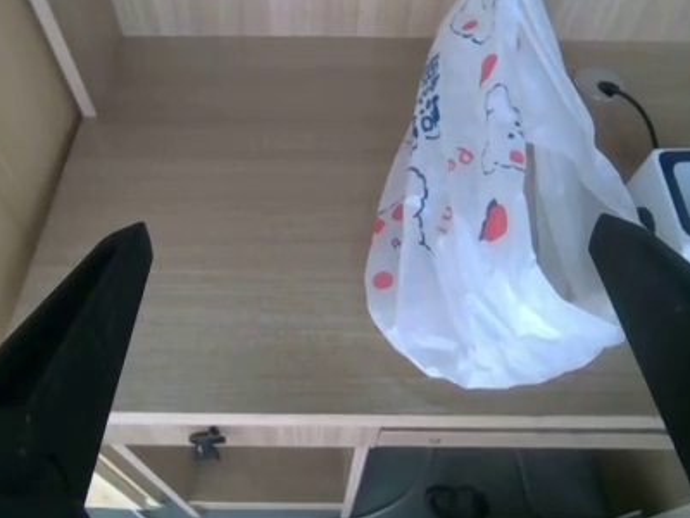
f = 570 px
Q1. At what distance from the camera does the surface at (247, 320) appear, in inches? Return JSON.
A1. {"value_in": 19.1}

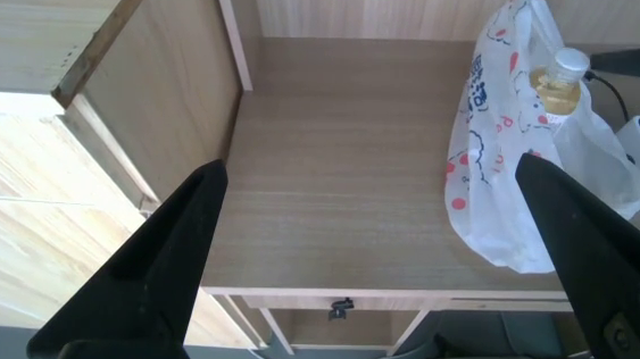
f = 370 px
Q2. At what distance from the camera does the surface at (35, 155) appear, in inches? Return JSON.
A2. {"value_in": 12.4}

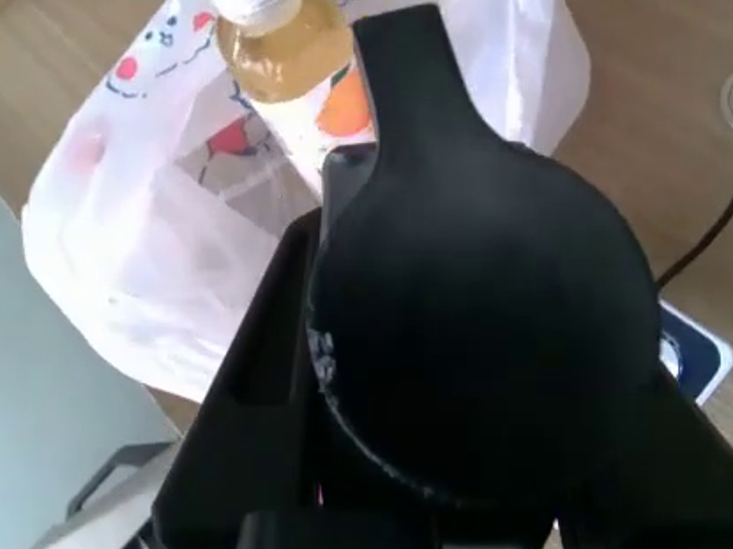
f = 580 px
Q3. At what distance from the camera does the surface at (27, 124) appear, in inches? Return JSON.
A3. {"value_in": 19.5}

